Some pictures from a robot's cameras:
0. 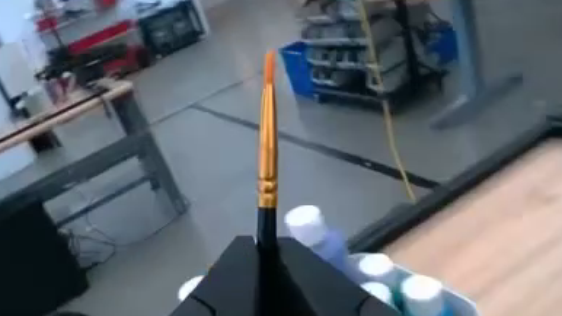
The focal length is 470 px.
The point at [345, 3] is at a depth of 3.09 metres.
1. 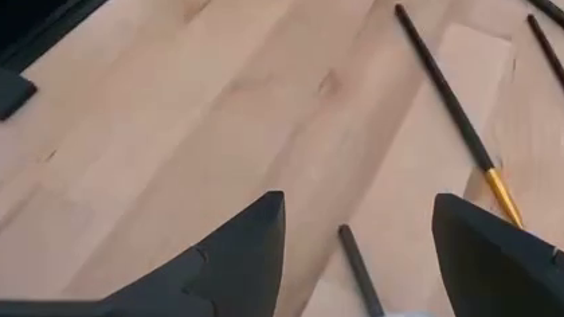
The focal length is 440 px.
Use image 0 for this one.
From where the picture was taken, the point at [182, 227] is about 2.70 metres away.
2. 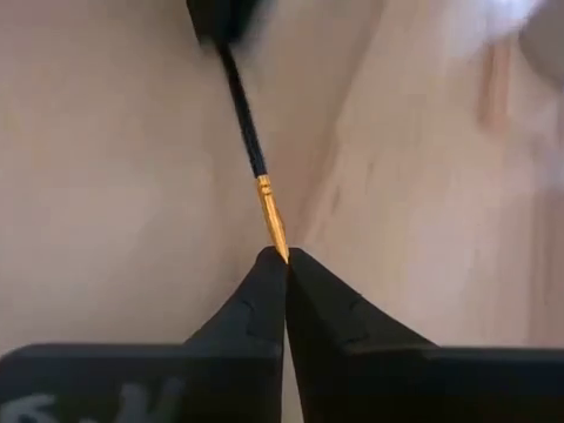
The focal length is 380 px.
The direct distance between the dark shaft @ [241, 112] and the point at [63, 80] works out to 0.06 metres.
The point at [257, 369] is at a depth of 0.03 metres.
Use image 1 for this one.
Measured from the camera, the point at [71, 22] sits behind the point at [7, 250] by 0.08 metres.
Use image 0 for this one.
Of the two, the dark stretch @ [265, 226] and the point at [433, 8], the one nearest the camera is the dark stretch @ [265, 226].
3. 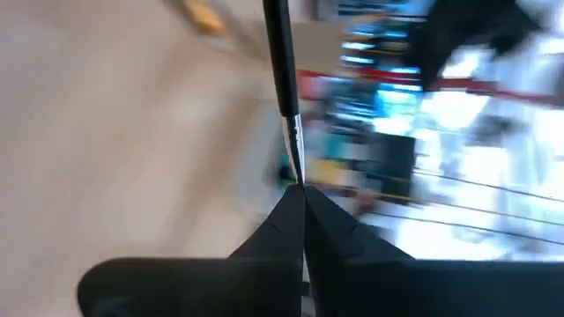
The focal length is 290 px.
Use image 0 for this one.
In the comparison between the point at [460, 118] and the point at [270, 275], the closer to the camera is the point at [270, 275].
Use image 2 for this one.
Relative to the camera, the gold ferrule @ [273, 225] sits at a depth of 0.10 metres.
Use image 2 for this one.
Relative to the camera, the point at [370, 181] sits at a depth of 0.16 metres.
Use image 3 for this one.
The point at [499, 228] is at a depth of 2.83 metres.
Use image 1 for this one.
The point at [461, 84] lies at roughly 0.24 metres from the camera.
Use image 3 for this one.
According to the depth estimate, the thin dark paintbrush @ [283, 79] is 0.09 metres from the camera.
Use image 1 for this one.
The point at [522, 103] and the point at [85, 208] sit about 0.23 metres from each other.
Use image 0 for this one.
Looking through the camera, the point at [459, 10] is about 2.78 metres away.
